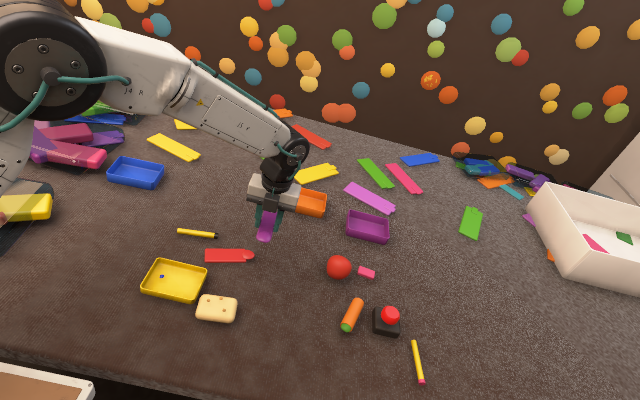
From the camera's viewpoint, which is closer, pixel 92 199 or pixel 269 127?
pixel 269 127

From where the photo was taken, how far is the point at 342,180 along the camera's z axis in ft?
4.710

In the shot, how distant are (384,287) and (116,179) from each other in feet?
2.813

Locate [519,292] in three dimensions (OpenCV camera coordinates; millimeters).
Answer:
(642, 298, 1192)

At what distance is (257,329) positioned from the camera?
2.860 ft

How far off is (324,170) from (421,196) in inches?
15.96

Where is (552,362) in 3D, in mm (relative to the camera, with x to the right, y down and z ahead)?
(634, 443, 1009)

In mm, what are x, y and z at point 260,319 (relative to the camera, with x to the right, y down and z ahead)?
(-144, 288, 894)

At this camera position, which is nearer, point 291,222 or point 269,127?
point 269,127

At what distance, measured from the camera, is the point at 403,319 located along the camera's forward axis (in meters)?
0.997

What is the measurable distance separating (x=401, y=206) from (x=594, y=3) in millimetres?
1297

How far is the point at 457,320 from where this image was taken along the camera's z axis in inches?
40.96

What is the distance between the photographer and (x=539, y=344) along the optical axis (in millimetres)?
1046

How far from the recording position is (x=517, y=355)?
99.8 cm

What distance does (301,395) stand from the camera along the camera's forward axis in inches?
30.75

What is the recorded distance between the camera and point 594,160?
2.095 meters

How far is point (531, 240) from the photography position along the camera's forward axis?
4.713ft

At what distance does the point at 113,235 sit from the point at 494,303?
110.8cm

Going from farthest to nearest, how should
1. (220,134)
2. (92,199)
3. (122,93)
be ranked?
1. (92,199)
2. (220,134)
3. (122,93)

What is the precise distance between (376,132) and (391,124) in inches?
3.76

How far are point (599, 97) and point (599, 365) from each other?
4.736ft

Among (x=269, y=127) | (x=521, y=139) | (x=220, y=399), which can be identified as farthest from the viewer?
(x=521, y=139)

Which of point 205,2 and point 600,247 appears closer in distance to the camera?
point 600,247
